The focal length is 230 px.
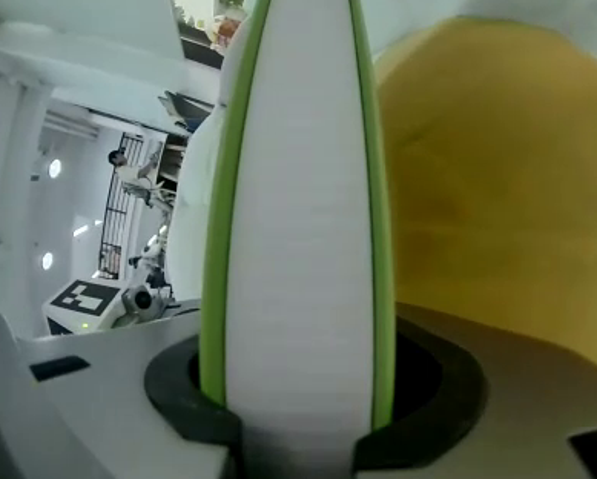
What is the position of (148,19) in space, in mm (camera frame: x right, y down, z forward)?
(-762, -994, 694)

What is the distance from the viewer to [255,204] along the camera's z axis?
0.062 m

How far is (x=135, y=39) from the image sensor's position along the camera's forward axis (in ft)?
2.914

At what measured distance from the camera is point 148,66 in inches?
43.54

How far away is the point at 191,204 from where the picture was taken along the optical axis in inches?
20.41

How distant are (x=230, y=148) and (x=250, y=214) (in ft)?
0.069

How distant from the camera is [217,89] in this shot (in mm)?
1317

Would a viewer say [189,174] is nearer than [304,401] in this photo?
No

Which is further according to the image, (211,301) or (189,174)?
(189,174)

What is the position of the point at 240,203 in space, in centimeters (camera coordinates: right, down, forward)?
(-1.6, -0.9, 6.2)

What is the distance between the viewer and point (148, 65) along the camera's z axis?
43.39 inches

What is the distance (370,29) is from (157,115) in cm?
273.8

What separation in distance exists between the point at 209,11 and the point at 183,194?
1.210 meters

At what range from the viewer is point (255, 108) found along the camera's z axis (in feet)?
0.211

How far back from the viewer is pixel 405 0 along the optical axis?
136mm

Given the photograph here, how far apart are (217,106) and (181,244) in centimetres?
33.5

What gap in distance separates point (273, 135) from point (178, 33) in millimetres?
1402

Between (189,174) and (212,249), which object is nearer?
(212,249)

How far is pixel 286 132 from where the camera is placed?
64mm

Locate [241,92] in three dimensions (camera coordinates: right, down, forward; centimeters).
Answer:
(-2.0, -4.7, 6.5)

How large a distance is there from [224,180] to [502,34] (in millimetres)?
192
